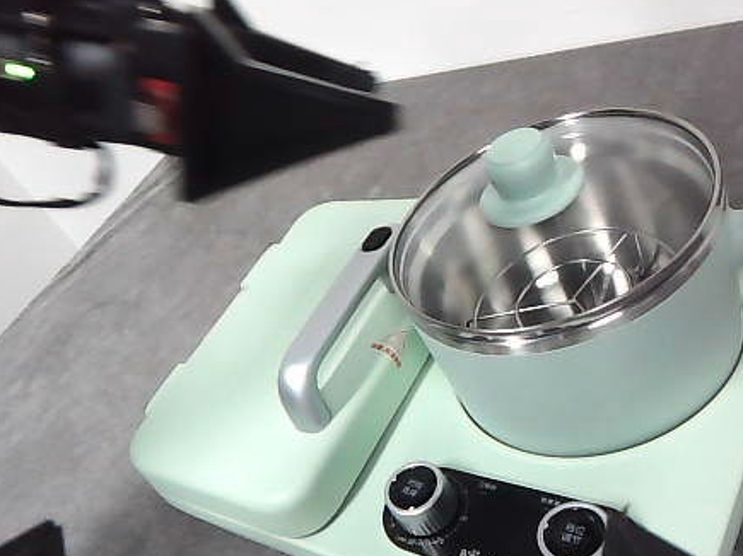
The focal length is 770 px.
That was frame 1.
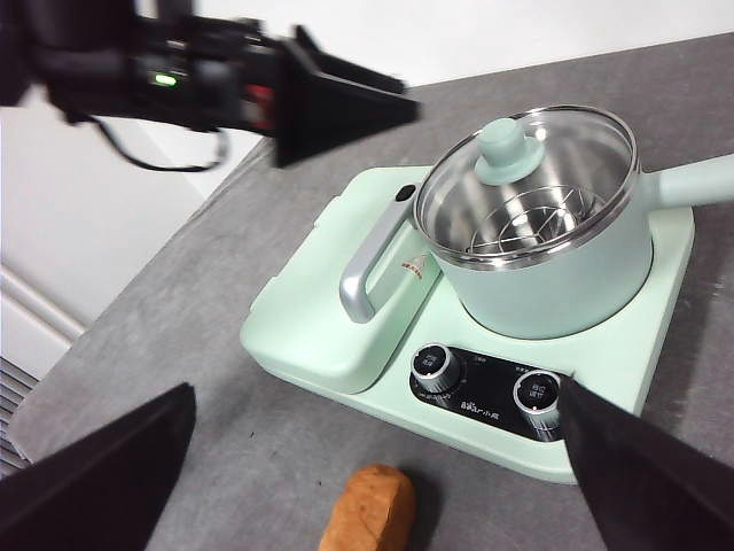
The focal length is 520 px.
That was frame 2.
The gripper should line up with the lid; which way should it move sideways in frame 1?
Right.
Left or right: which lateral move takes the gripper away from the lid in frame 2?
Left.
